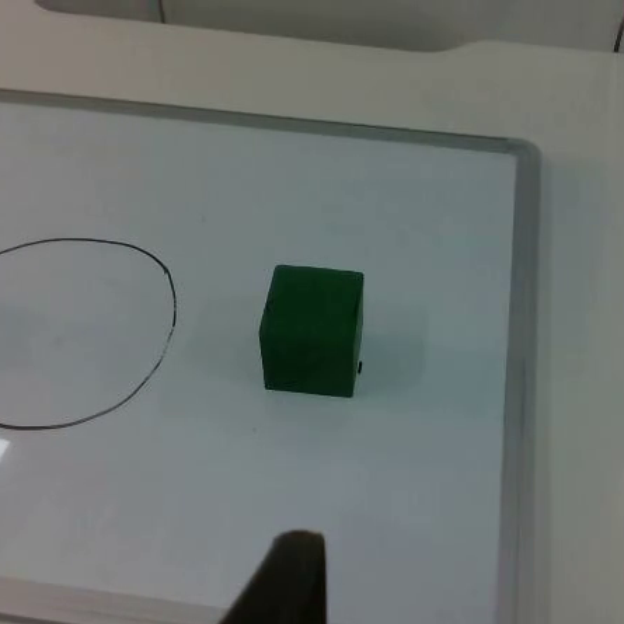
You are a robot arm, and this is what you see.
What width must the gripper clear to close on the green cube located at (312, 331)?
5.1cm
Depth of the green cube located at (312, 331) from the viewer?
43.1cm
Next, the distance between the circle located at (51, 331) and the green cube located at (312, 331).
16.8cm
